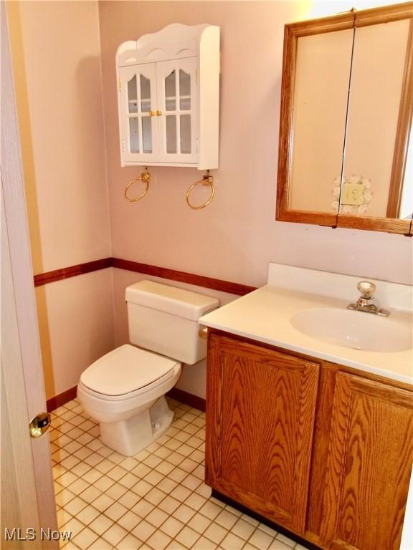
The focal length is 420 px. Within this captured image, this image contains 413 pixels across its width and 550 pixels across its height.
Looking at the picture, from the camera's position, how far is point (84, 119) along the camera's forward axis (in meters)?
2.36

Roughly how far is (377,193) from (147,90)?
1174mm

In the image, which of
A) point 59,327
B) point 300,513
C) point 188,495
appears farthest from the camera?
point 59,327

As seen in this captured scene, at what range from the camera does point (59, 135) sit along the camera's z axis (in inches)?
88.4

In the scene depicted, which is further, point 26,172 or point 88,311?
point 88,311

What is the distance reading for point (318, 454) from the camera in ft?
4.69

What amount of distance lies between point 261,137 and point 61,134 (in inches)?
43.5

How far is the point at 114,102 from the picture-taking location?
239 centimetres

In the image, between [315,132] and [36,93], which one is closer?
[315,132]

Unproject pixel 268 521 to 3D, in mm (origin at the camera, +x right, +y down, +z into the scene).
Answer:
(252, 1004, 1690)

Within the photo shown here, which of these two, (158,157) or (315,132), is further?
(158,157)

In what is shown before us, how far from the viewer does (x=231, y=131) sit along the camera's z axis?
1.96m

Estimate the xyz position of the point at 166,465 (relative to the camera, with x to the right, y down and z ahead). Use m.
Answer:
(-0.20, 0.94, 2.04)

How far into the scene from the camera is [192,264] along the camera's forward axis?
7.49ft

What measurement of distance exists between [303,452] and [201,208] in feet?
4.10

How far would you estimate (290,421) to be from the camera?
1.47 metres

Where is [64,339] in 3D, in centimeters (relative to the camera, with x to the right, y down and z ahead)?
(-83, 38, 244)

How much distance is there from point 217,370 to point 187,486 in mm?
678

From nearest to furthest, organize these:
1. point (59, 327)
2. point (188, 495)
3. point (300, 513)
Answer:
point (300, 513) < point (188, 495) < point (59, 327)

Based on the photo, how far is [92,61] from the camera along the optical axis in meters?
2.34

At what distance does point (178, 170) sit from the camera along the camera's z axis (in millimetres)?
2191

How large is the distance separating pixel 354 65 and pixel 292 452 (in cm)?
144

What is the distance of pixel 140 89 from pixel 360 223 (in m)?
1.22
